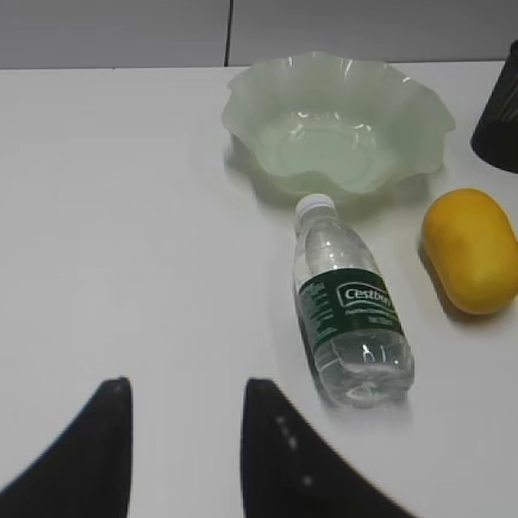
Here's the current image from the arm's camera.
How far must the fingertips go to be at the yellow oblong mango (inches)? Leave out the unit.
Answer: 14.8
